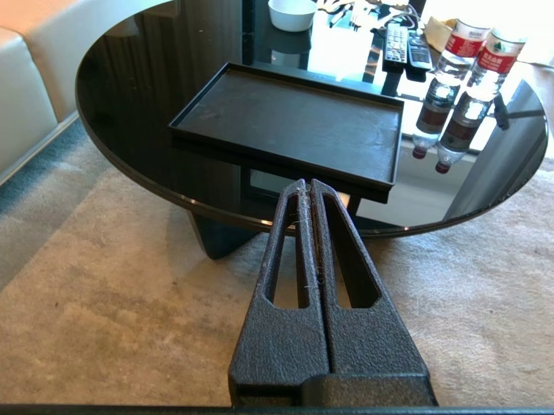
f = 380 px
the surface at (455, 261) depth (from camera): 102.3cm
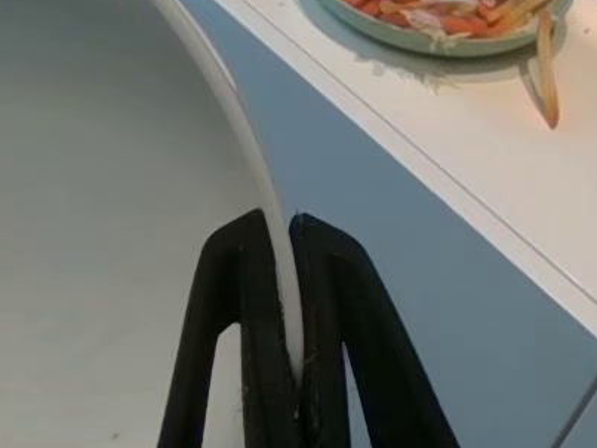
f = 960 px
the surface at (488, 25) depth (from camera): 69.6cm
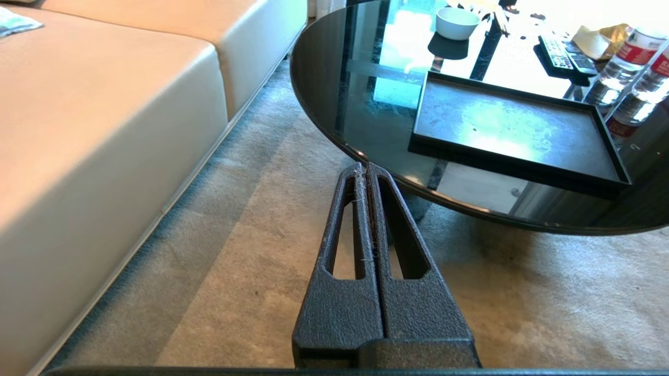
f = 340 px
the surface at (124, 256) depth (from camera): 73.2cm
